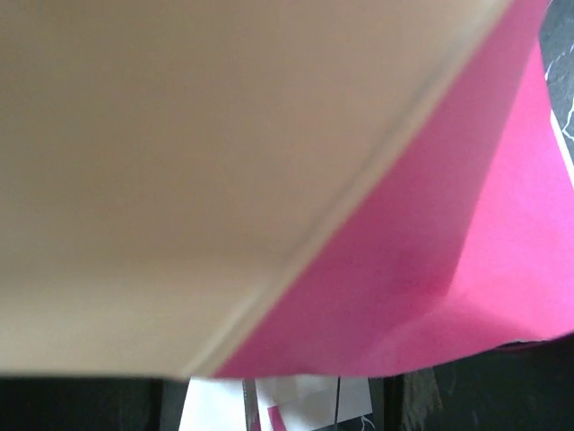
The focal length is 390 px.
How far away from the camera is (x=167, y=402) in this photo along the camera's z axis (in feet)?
0.343

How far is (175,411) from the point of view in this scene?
0.369 feet

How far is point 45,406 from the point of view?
58 millimetres

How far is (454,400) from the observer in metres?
0.063

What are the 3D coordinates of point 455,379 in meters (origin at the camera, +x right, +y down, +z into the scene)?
(0.027, 0.027, 0.061)

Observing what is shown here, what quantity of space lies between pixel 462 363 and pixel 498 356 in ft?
0.038

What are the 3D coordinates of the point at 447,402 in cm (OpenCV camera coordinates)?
(2.8, 3.2, 6.5)

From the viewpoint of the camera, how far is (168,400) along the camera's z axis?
10.6cm

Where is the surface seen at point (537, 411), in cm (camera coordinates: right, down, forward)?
(3.1, 2.4, 4.6)

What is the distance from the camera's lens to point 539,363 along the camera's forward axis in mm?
44

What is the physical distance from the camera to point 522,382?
0.158ft

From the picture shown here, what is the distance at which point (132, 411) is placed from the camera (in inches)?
3.26

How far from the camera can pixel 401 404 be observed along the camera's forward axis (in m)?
0.093
